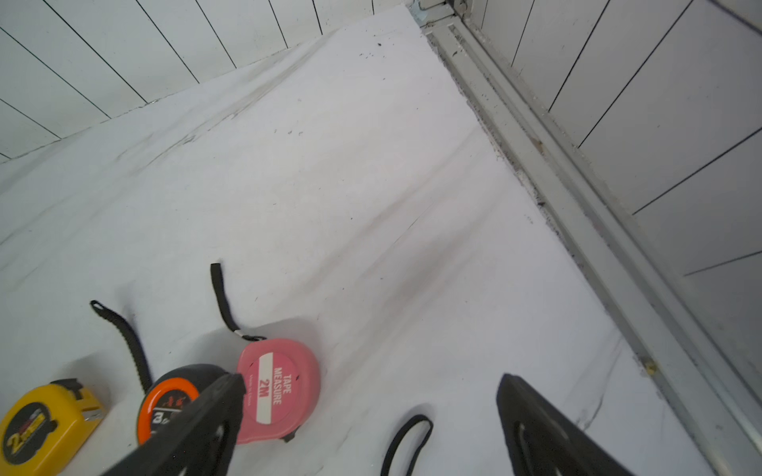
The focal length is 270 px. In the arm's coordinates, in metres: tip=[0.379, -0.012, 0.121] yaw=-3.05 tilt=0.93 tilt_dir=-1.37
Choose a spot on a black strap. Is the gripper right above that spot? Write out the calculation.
Black strap: at (416, 419)
Where the gripper would land: (392, 384)
Gap right in the image: about 0.015 m
Gap up in the image: about -0.018 m
Image right, in the arm's axes = (cos(yaw), sin(yaw)) = (cos(-3.05), sin(-3.05)) = (-0.996, -0.091)
Image up, in the arm's axes = (-sin(yaw), cos(yaw)) = (0.091, -0.996)
Move = gap right * image right + gap up * image up = 0.015 * (-0.996, -0.091) + (-0.018) * (0.091, -0.996) = (-0.017, 0.017) m
Goal = tip + move = (0.379, -0.012) + (-0.017, 0.017) = (0.362, 0.005) m
Distance to move = sqrt((-0.017)^2 + 0.017^2) = 0.024 m
Lined up (within 0.02 m)? 0.024 >= 0.02, so no
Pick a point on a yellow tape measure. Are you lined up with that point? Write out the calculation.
Yellow tape measure: at (62, 425)
Where the gripper would land: (392, 384)
Gap right in the image: about -0.234 m
Gap up in the image: about -0.027 m
Image right, in the arm's axes = (cos(yaw), sin(yaw)) = (cos(-3.05), sin(-3.05)) = (-0.996, -0.091)
Image up, in the arm's axes = (-sin(yaw), cos(yaw)) = (0.091, -0.996)
Move = gap right * image right + gap up * image up = -0.234 * (-0.996, -0.091) + (-0.027) * (0.091, -0.996) = (0.231, 0.048) m
Goal = tip + move = (0.379, -0.012) + (0.231, 0.048) = (0.610, 0.036) m
Distance to move = sqrt(0.231^2 + 0.048^2) = 0.236 m
Lined up (within 0.02 m)? 0.236 >= 0.02, so no
